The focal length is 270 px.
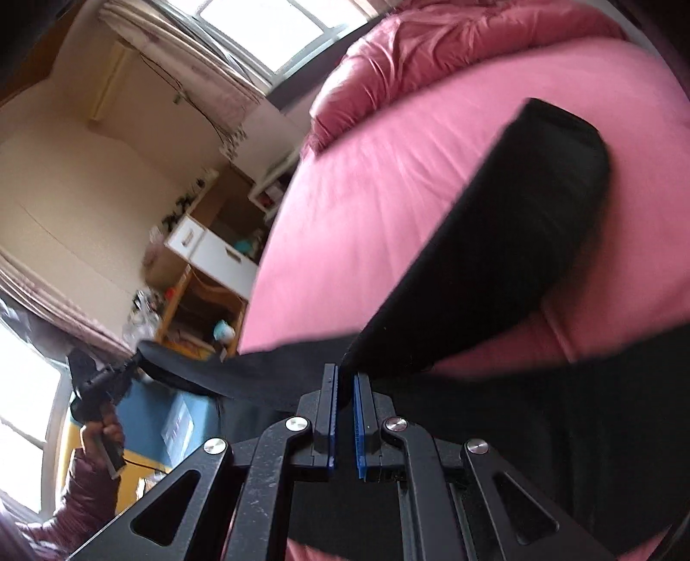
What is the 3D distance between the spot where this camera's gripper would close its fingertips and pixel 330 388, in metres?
0.031

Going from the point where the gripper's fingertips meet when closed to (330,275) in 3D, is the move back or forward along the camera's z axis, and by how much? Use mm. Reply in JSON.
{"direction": "forward", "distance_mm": 294}

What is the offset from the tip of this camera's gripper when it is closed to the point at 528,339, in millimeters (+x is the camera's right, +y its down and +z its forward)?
(156, -3, 54)

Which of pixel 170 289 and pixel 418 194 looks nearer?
pixel 418 194

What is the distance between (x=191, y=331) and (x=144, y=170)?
1503 mm

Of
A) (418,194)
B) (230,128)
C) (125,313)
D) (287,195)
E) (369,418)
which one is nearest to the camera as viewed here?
(369,418)

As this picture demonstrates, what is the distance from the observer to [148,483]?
645 mm

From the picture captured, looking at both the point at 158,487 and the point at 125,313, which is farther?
the point at 125,313

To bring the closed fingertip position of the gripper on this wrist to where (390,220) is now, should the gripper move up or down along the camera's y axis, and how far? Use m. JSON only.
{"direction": "up", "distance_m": 0.160}

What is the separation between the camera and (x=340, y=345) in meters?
0.297

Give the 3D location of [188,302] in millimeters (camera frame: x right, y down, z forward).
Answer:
(-957, 16, 1465)

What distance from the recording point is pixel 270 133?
150.9 centimetres

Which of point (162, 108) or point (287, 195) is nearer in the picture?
point (287, 195)

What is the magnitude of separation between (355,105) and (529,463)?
106.8 cm

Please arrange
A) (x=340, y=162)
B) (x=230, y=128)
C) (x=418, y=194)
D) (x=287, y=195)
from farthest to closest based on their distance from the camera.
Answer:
(x=230, y=128) → (x=287, y=195) → (x=340, y=162) → (x=418, y=194)

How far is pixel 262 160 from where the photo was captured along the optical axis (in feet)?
5.547

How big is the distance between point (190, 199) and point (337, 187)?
1.740m

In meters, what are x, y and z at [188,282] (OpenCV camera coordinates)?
(-0.823, -0.098, 1.257)

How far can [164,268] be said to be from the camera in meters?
1.349

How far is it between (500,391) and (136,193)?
2.368 metres

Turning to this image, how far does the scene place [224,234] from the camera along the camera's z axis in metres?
2.039

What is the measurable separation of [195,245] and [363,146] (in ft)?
3.862

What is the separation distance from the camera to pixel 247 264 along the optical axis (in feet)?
5.547

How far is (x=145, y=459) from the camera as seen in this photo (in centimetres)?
81.9

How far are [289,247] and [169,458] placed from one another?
1.053 metres

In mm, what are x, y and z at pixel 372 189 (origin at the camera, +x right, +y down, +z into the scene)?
(61, -216, 486)

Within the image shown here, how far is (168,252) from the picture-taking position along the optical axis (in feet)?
4.149
